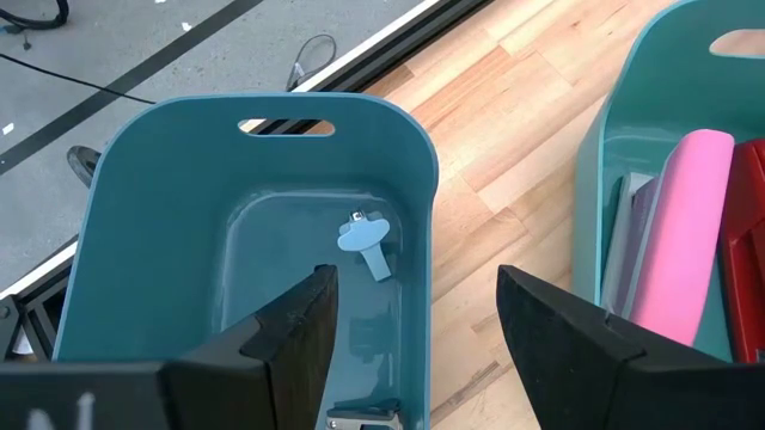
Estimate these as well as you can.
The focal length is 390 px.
<question>How far does the hand need to go straight ahead to be even with the blue rounded plastic bin at (221, 204)?
a: 10.0 centimetres
b: 19.1 centimetres</question>
<answer>b: 19.1 centimetres</answer>
<question>Is the gripper more to the left than the blue rounded plastic bin at (221, 204) is?
a: Yes
b: No</question>
<answer>b: No</answer>
